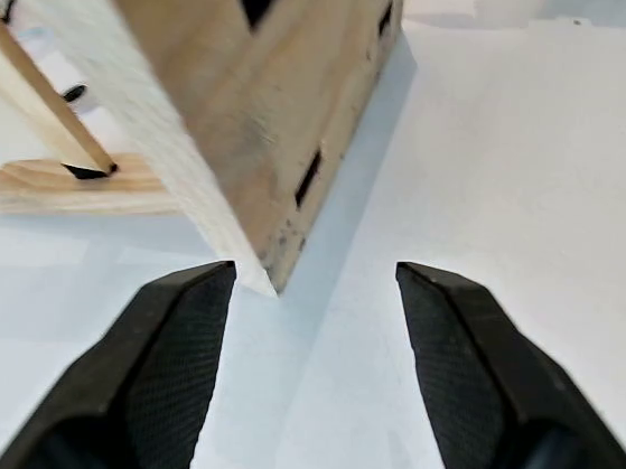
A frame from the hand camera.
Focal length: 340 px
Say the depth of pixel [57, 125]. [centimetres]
18.7 cm

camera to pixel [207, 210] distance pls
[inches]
4.8 in

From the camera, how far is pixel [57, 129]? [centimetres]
19.0 cm

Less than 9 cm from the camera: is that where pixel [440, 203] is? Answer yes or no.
No

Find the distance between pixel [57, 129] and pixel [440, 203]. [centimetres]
21.4 cm

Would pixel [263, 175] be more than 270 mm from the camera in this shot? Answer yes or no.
No

